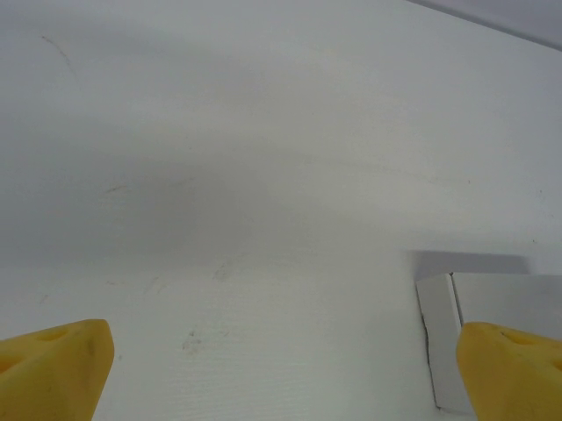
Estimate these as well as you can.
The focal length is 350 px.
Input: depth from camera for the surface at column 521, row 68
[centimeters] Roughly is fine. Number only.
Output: 50
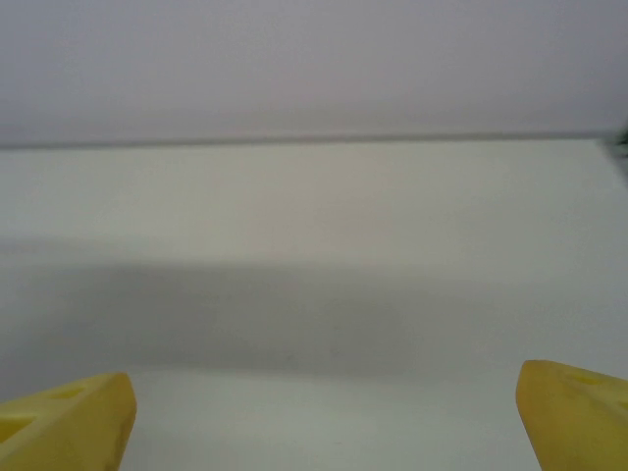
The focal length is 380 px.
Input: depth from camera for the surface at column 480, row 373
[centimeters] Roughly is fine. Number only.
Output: 32
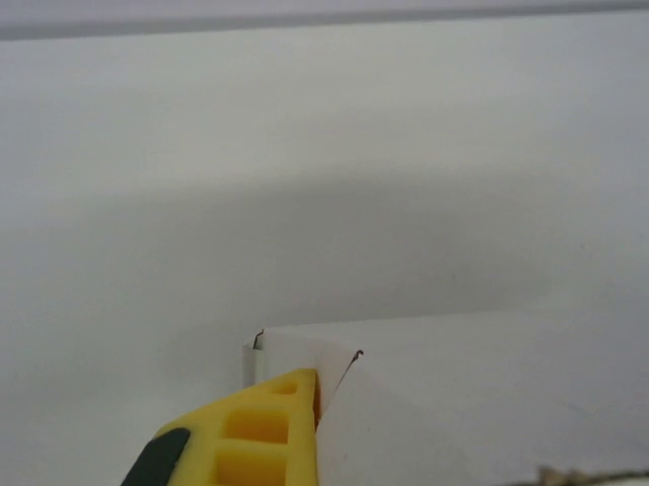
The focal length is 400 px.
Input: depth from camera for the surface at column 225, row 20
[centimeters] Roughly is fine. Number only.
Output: 38
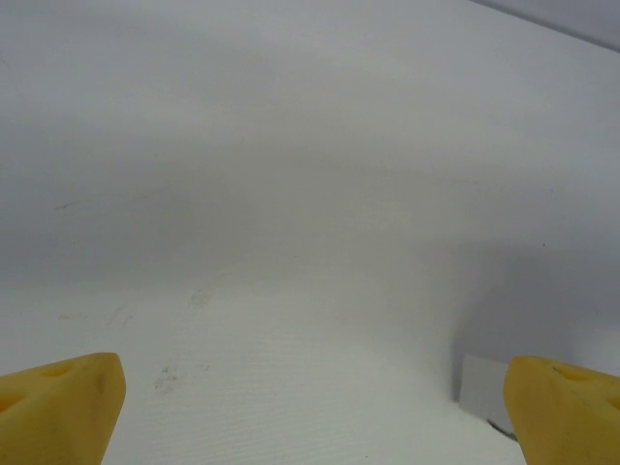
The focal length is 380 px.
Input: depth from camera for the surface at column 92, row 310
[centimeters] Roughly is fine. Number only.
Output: 22
